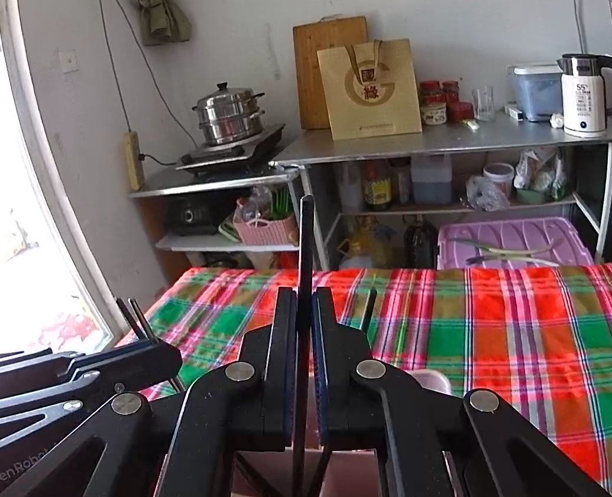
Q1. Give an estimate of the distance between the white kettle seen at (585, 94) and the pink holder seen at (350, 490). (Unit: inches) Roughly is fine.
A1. approximately 42 inches

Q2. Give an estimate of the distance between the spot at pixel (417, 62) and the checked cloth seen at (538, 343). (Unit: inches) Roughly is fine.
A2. approximately 48 inches

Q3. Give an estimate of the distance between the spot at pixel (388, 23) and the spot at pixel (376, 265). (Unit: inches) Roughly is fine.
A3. approximately 38 inches

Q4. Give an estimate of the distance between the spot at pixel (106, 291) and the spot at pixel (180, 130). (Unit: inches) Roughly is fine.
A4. approximately 32 inches

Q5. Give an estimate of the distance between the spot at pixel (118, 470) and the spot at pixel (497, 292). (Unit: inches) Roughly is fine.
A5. approximately 19 inches

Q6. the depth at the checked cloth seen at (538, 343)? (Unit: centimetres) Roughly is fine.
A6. approximately 34 centimetres

